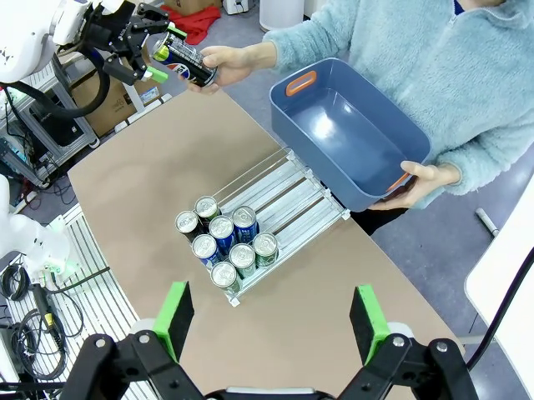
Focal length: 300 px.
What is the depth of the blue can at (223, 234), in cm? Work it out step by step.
Real size ≈ 4.1 cm
Opposite edges: (215, 239), (232, 229)
Size in the image = √((232 - 215)² + (239 - 229)²) = 20 px
Depth = focal length · real size / size in the image = 300 · 4.1 / 20 = 61.5 cm
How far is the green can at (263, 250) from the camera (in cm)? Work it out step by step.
Real size ≈ 4.9 cm
Opposite edges: (254, 252), (278, 247)
Size in the image = √((278 - 254)² + (252 - 247)²) = 25 px
Depth = focal length · real size / size in the image = 300 · 4.9 / 25 = 58.8 cm
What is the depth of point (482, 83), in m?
0.40
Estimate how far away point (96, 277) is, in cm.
84.8
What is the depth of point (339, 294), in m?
0.70
